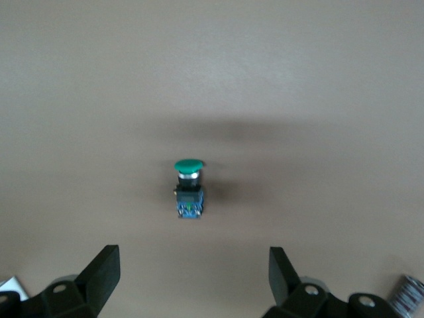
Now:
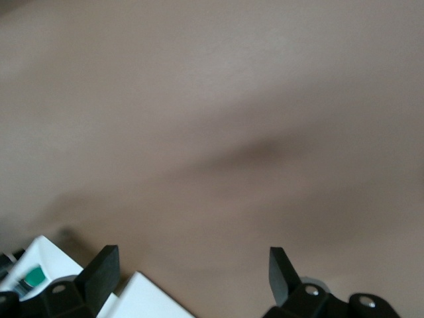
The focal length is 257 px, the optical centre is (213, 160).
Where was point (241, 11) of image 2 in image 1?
[255, 21]
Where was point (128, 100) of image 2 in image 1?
[78, 66]
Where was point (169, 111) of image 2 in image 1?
[124, 101]
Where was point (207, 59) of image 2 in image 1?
[194, 59]
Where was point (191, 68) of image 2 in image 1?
[170, 61]
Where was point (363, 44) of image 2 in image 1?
[371, 118]
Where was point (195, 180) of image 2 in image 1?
[125, 195]
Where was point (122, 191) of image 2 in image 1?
[28, 174]
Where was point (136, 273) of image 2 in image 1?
[9, 279]
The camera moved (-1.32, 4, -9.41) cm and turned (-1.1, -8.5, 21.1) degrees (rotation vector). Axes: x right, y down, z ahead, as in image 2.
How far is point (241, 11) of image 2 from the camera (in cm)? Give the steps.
Same point in image 1: (255, 21)
Lens distortion: small
Without the rotation = (255, 21) rotated by (1.1, 8.5, -21.1) degrees = (239, -1)
Parallax in y = -1 − 11 = -12 px
Pixels from centre = -1 − 160 = -161 px
Depth = (focal length × move down − pixels from centre × move ahead) / parallax = (257 × 4 − (-161) × (-9.41)) / (-12) = (1028 − 1515.01) / (-12) = -487.01 / (-12) = 40.6 cm
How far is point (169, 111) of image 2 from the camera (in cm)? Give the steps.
Same point in image 1: (124, 101)
Lens distortion: small
Without the rotation = (124, 101) rotated by (1.1, 8.5, -21.1) degrees = (149, 126)
Parallax in x = 149 − 169 = -20 px
Pixels from centre = 149 − 213 = -64 px
Depth = (focal length × move right − pixels from centre × move ahead) / parallax = (257 × (-1.32) − (-64) × (-9.41)) / (-20) = (-339.24 − 602.24) / (-20) = -941.48 / (-20) = 47.1 cm
